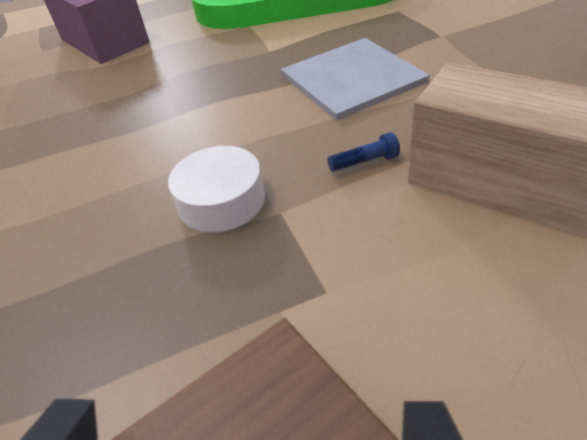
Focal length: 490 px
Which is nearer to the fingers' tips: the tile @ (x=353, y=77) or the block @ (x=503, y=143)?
the block
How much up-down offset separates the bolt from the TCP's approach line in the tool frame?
0.059 meters up
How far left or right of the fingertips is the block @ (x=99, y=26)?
0.125 meters left
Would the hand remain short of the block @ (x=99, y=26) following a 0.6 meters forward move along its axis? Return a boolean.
false
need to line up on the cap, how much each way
0.023 meters left and 0.046 meters up
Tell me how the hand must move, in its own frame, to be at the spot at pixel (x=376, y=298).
0.041 meters right, 0.010 meters up and 0.067 meters forward
